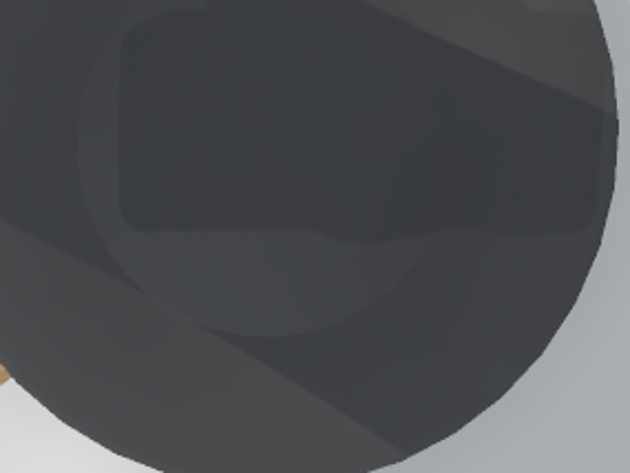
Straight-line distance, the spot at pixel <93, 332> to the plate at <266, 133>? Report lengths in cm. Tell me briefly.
approx 7.7 centimeters
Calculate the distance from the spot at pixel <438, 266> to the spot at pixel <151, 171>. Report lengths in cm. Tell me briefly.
Straight line: 8.9 centimeters.
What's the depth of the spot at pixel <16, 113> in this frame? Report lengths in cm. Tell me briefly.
About 28.0 centimeters from the camera.
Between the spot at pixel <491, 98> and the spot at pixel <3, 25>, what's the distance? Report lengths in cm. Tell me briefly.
That's roughly 14.0 centimeters.
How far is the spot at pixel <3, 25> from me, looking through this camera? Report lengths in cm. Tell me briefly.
27.6 centimeters or so.
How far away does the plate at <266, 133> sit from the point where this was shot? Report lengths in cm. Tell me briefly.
Approximately 29.5 centimeters.
